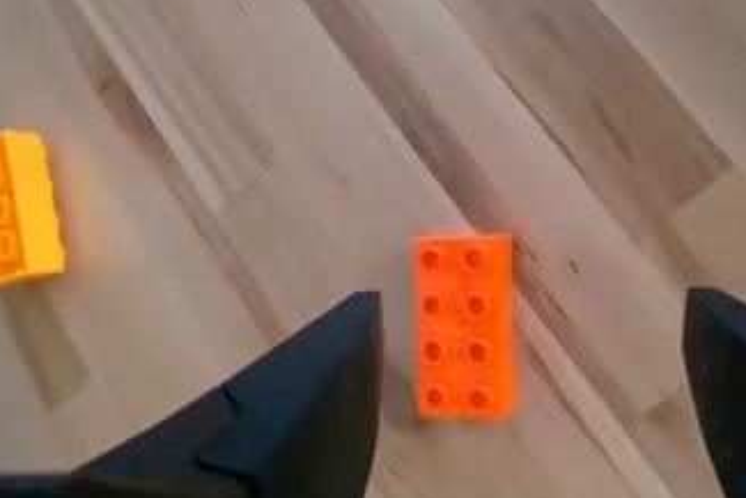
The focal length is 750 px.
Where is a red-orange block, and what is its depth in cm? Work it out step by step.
Position in the image: (464, 262)
Edges: (463, 237), (466, 419)
Size in the image = sqrt((466 - 463)^2 + (419 - 237)^2) = 182 px
Physical size ≈ 6.3 cm
Distance = focal length * physical size / size in the image = 750 * 6.3 / 182 = 26.0 cm
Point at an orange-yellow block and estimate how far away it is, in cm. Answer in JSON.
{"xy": [5, 187], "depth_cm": 32.8}
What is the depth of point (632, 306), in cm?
26.8
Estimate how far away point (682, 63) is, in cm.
26.8
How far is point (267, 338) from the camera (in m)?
0.31
